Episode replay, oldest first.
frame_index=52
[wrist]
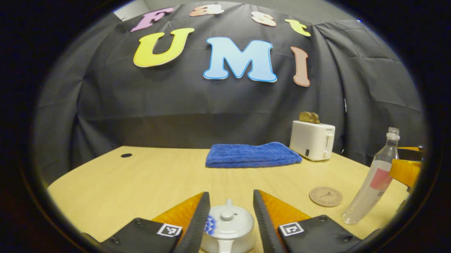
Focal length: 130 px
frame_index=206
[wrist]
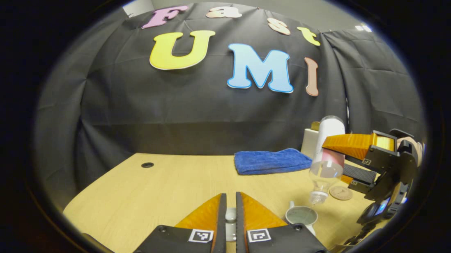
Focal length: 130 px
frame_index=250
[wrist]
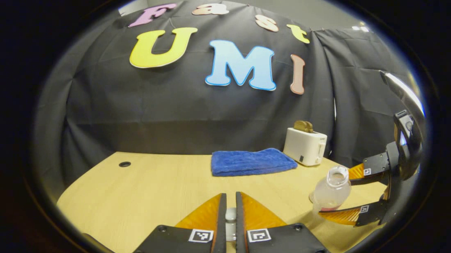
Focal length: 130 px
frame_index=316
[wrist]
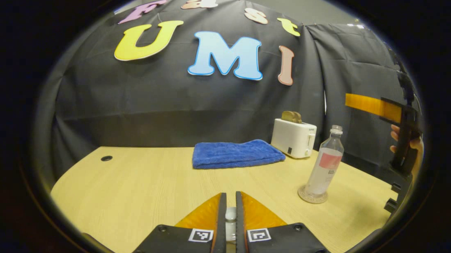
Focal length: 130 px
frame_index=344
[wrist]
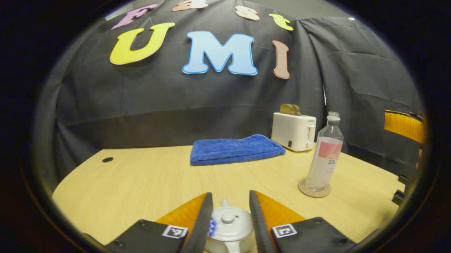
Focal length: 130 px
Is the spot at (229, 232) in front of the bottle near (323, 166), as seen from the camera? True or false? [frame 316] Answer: True
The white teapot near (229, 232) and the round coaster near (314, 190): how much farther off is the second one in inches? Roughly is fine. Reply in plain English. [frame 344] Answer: Depth difference is 5 in.
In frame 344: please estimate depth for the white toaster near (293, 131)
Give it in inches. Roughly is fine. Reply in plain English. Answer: It's about 20 in away.
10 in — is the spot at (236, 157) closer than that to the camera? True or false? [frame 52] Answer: False
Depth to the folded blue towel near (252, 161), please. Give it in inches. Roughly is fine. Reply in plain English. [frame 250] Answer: Somewhere near 20 in.
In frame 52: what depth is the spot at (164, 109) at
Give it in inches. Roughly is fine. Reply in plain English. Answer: Maybe 24 in.
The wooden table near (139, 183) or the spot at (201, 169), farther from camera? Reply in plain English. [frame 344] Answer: The spot at (201, 169) is the more distant one.
